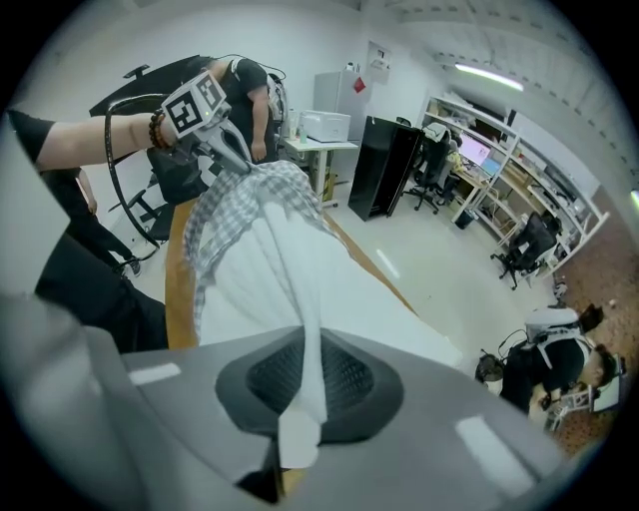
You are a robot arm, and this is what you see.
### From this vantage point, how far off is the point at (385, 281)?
16.4 inches

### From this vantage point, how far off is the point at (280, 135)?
46.3 inches

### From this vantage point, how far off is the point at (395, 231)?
62.5 inches

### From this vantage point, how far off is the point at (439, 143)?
48.5 inches

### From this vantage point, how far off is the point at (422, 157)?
61.2 inches

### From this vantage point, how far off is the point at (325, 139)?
44.1 inches

